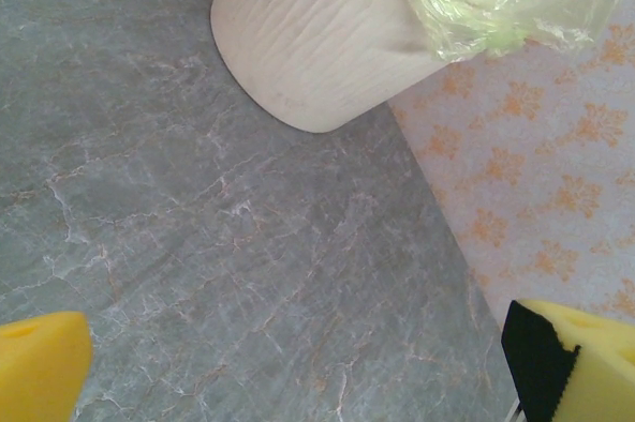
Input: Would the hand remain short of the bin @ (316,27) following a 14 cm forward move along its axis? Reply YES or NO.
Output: YES
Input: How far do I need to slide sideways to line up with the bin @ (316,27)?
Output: 2 cm right
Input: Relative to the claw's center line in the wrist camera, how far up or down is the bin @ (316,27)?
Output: 2 cm up
